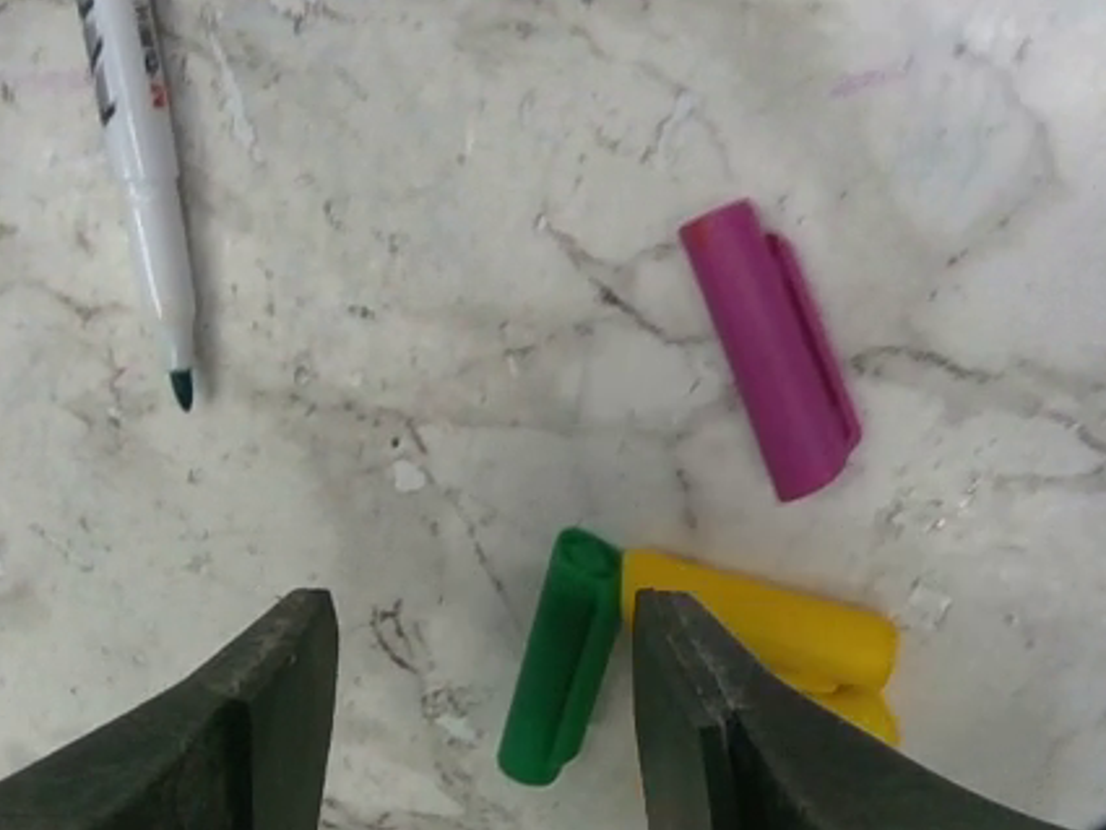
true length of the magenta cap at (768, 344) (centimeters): 4
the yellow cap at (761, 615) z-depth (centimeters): 17
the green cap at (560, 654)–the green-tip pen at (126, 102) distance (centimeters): 10
